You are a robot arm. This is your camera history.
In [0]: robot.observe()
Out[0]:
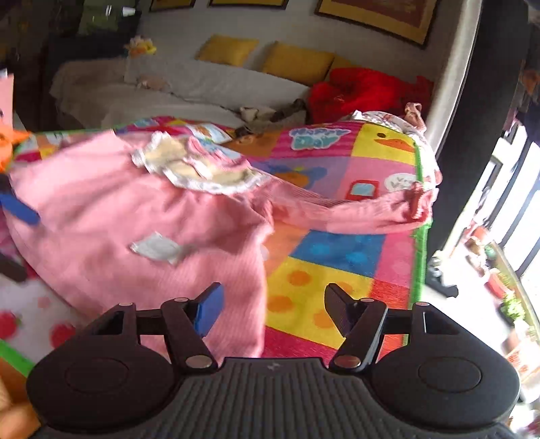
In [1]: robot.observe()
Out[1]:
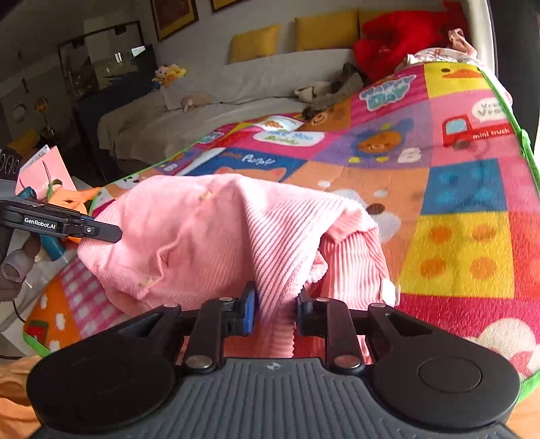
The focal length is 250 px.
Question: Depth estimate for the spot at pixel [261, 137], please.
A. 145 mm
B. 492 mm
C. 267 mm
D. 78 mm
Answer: B. 492 mm

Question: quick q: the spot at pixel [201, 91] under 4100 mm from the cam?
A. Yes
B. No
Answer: A. Yes

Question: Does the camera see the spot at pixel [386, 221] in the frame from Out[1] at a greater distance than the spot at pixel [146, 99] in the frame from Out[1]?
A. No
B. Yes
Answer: A. No

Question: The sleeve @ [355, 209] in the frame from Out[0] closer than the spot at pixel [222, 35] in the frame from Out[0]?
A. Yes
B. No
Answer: A. Yes

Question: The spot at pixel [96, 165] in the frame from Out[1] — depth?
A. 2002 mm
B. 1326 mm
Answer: A. 2002 mm

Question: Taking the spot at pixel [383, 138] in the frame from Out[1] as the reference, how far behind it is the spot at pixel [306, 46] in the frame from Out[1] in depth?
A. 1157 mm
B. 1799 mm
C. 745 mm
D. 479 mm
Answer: C. 745 mm

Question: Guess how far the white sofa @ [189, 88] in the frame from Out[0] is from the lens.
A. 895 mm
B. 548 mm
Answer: A. 895 mm

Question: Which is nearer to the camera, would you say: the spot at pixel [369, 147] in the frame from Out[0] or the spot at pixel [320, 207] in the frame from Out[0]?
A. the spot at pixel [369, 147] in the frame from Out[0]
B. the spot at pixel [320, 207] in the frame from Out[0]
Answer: B. the spot at pixel [320, 207] in the frame from Out[0]

